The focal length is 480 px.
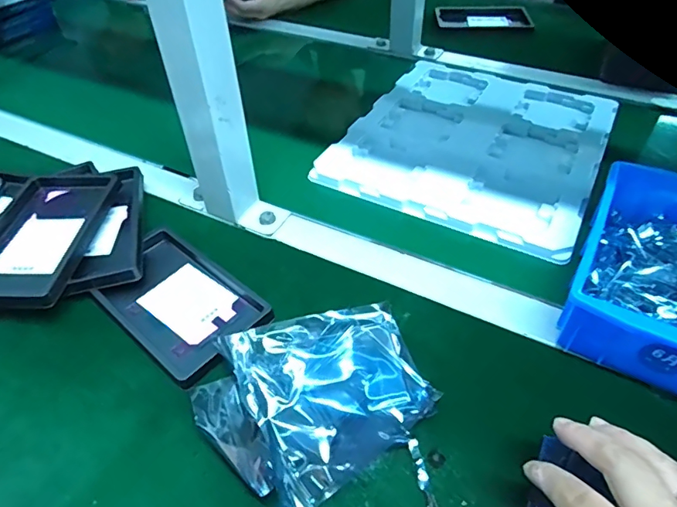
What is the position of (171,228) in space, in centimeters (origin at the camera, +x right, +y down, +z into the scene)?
(-16.4, -2.5, 46.9)

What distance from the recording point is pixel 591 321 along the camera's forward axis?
332 millimetres

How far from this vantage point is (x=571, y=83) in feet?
2.234

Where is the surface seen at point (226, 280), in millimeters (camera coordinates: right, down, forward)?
(-99, 24, 425)

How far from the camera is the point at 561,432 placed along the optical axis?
0.871ft

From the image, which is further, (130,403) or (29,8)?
(29,8)

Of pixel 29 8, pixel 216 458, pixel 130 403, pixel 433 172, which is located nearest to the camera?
pixel 216 458

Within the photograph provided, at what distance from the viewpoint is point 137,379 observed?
1.177 feet

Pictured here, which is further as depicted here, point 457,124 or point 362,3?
point 362,3

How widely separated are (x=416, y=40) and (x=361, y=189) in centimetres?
39.7

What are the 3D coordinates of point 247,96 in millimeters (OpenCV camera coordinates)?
(-271, -468, 1426)

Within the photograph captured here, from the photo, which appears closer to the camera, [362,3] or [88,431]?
[88,431]

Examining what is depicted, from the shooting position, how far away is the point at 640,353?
1.088 ft

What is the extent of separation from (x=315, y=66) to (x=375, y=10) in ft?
1.458

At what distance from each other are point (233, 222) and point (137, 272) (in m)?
0.109

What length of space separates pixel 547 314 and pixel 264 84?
1.215m

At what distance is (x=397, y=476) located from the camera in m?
0.304

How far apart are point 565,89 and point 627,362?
460 millimetres

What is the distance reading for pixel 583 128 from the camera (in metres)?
0.594

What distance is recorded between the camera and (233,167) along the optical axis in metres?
0.445

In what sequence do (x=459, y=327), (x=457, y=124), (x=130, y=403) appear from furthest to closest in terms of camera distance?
(x=457, y=124) > (x=459, y=327) > (x=130, y=403)

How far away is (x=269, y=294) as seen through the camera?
0.435 metres

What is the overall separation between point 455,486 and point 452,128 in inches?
16.77
